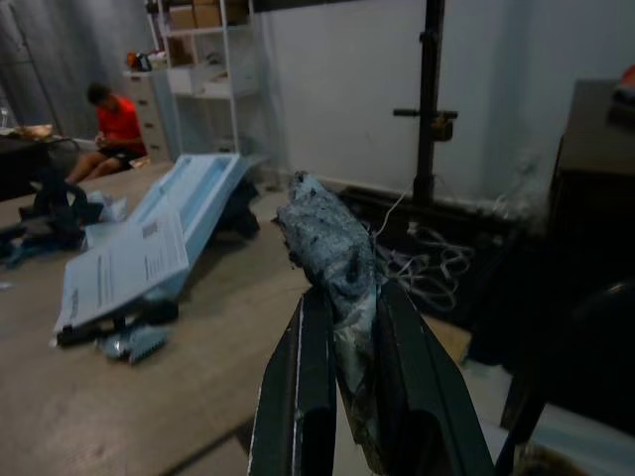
Q1. So how far away from us is pixel <87, 351> in this picture? A rough figure will do. Spell it out.
A1. Thirty-six centimetres.

Q2. depth of pixel <286, 224>
A rough figure will do. Spell it out.
A2. Eleven centimetres.

Q3. What distance separates pixel <140, 361> from the camera? A rough figure will do. Spell it out.
A3. Thirty-four centimetres.

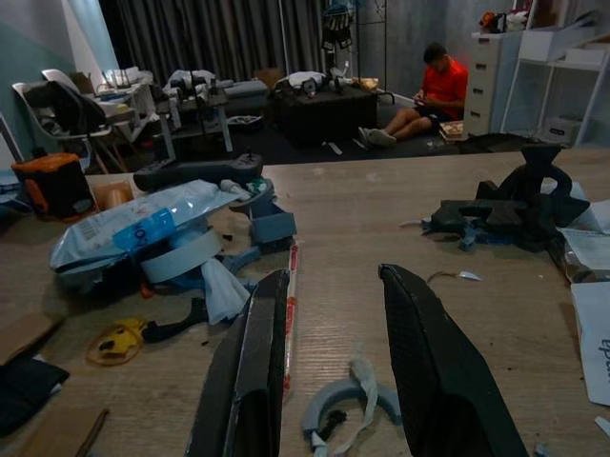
Q4. So how far away from us is pixel <15, 405> in this picture? A rough figure will do. Spell it out.
A4. Twenty-six centimetres.

Q5. depth of pixel <393, 186>
A rough figure will do. Spell it out.
A5. Fifty-five centimetres.

Q6. What distance separates pixel <53, 259> from the camera? A rough figure will do. Spell it out.
A6. Thirty-seven centimetres.

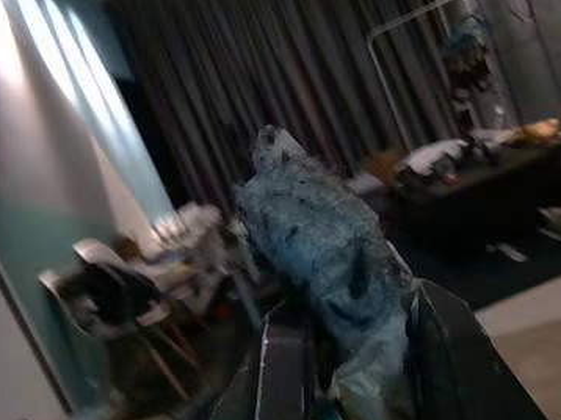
Q7. So how far away from us is pixel <472, 409> in this picture? A rough figure will do. Spell it out.
A7. Seven centimetres.

Q8. depth of pixel <262, 373>
A rough figure will do. Spell it out.
A8. Eight centimetres.

Q9. What distance separates pixel <370, 356> from the camera? A rough figure will do. Spell it out.
A9. Nine centimetres.

